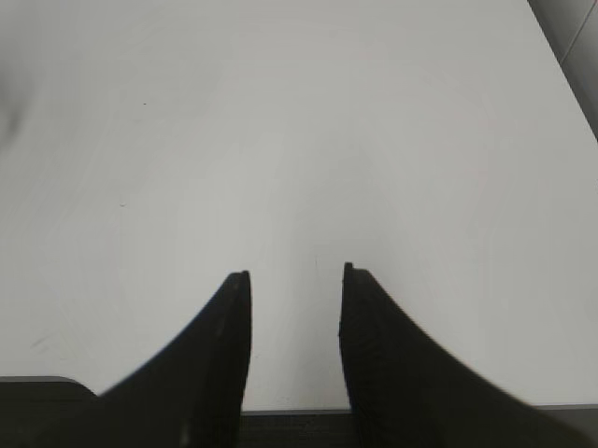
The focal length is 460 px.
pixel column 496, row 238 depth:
376 mm.
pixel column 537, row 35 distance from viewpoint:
517 mm.
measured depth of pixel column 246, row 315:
107 mm.
